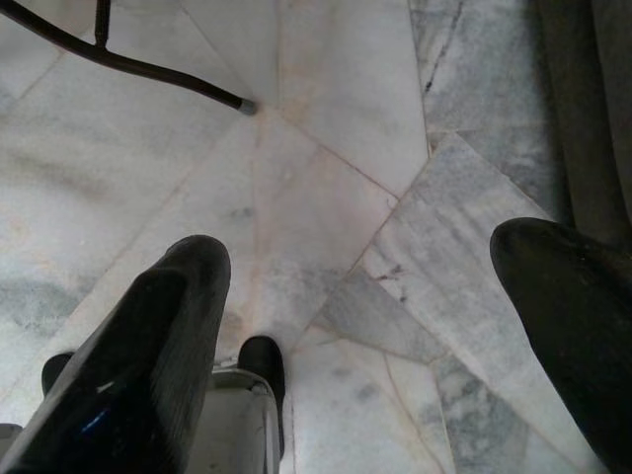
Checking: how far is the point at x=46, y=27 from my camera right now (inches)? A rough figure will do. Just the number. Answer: 19
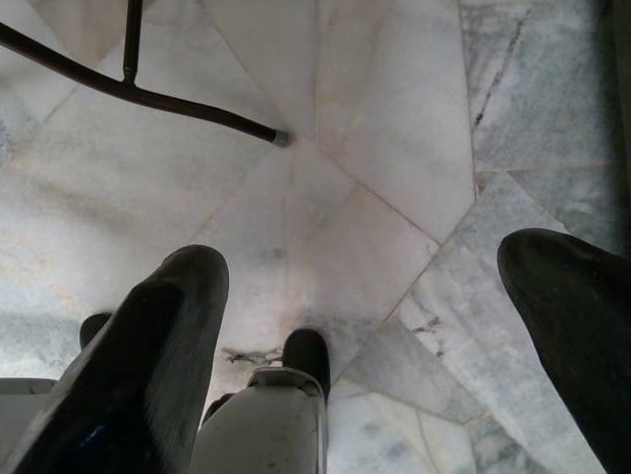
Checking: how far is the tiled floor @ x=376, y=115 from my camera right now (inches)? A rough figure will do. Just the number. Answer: 26
